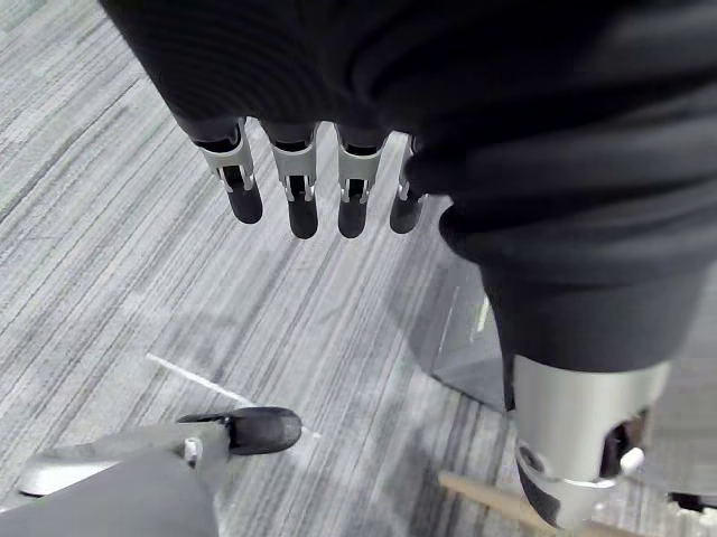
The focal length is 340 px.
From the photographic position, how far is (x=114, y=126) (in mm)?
645

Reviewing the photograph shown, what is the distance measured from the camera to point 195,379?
0.53 metres

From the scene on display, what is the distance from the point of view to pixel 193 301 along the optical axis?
569 mm

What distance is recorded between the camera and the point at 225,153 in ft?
0.39

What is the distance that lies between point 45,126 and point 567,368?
0.88 meters

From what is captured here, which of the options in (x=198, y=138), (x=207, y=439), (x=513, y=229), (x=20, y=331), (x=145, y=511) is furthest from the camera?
(x=20, y=331)

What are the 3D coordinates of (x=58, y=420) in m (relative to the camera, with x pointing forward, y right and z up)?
(0.472, -0.434, -0.198)

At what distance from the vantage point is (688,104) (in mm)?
43

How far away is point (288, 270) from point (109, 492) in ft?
1.51

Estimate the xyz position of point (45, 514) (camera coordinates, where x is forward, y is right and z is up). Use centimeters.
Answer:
(14.7, -14.4, -10.5)

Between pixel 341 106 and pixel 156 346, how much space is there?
58.1cm

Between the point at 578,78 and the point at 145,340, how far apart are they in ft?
2.06

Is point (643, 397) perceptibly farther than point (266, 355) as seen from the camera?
No

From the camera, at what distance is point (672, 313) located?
6.1 cm

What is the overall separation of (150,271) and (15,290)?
7.33 inches

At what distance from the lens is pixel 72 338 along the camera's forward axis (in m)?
0.51

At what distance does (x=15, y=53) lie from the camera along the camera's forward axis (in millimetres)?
645

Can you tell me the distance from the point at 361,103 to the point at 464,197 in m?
0.03

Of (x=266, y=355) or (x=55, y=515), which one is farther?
(x=266, y=355)

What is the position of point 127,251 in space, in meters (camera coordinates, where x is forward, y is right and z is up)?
(0.571, -0.406, 0.049)

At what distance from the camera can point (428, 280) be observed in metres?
0.69

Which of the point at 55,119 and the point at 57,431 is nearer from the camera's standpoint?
the point at 57,431

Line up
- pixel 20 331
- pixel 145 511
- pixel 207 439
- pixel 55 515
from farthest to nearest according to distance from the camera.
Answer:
1. pixel 20 331
2. pixel 207 439
3. pixel 145 511
4. pixel 55 515
